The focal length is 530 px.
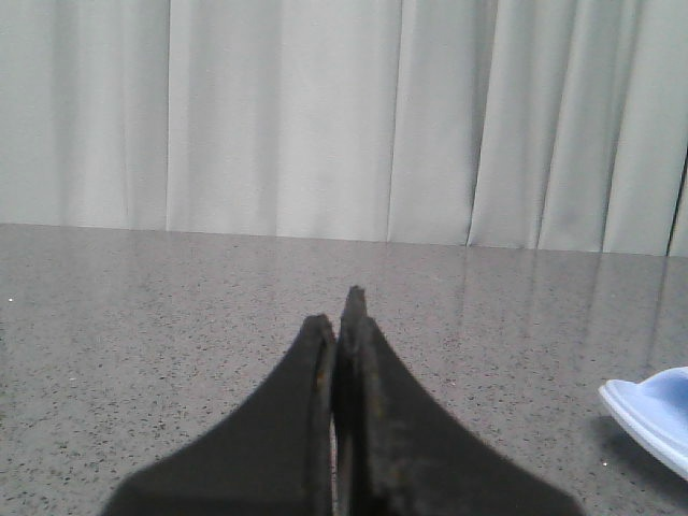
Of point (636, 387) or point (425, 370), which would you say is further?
point (425, 370)

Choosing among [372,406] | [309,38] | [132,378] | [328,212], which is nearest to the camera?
[372,406]

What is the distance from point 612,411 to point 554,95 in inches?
20.58

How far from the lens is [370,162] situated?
2.389ft

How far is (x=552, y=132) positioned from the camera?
0.725 metres

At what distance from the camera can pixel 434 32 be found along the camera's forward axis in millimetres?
686

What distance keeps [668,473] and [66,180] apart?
744 millimetres

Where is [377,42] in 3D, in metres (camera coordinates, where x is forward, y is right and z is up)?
(0.689, 0.043, 0.250)

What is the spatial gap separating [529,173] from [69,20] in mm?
639

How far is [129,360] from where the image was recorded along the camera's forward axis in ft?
1.249

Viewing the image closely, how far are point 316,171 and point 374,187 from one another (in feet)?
0.276

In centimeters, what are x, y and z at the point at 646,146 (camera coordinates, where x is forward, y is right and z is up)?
(72.8, 41.3, 12.0)

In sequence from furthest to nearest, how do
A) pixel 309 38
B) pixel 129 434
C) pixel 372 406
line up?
pixel 309 38 > pixel 129 434 > pixel 372 406

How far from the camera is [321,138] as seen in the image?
2.367 ft

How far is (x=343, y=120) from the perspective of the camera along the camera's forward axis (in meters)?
0.715

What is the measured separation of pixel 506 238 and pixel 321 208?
269 millimetres

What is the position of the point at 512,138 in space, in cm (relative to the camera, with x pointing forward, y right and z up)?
(71.5, 22.6, 13.0)

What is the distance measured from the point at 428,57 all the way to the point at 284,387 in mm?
668

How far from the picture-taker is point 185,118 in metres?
0.712

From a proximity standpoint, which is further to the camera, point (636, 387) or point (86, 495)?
point (636, 387)

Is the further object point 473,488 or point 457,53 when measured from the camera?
point 457,53

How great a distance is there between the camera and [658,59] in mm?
702

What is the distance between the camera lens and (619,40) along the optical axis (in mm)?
706
